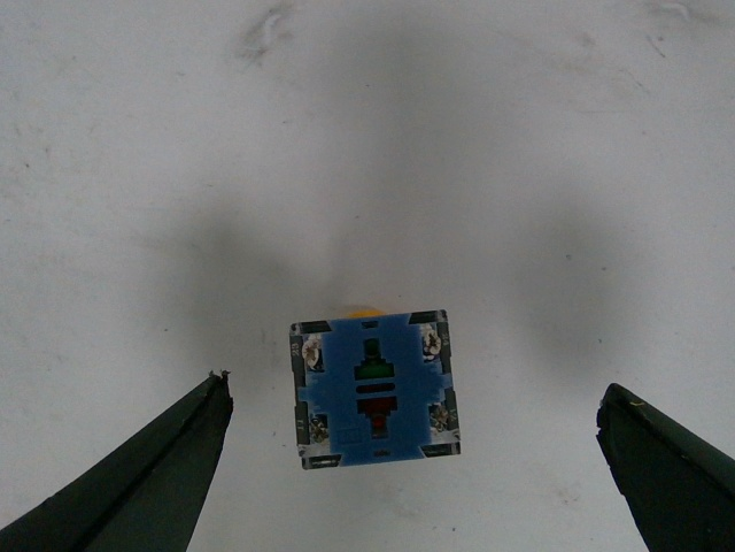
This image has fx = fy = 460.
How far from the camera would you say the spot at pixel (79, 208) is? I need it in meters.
0.18 m.
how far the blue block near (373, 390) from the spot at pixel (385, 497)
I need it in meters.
0.09 m.
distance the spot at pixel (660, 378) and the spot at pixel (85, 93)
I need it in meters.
0.26 m.
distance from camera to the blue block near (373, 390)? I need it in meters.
0.10 m.
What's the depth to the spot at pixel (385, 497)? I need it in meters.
0.17 m.
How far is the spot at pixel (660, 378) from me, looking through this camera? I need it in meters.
0.18 m.
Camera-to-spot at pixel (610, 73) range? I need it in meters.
0.20 m.
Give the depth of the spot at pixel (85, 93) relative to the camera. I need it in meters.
0.19 m.
